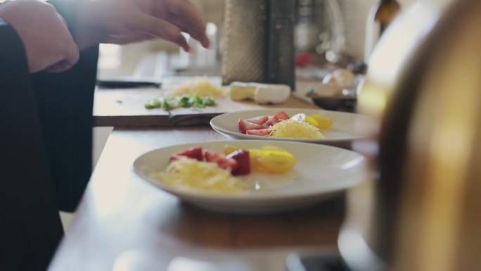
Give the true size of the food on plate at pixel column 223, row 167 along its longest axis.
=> 0.159 m.
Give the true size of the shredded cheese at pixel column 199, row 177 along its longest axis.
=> 0.092 m.
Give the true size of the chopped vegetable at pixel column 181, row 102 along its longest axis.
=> 0.121 m.
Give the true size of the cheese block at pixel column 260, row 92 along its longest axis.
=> 0.109 m.
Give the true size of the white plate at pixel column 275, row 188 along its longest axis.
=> 0.249 m.
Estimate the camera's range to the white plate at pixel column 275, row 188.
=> Maybe 0.979 m.
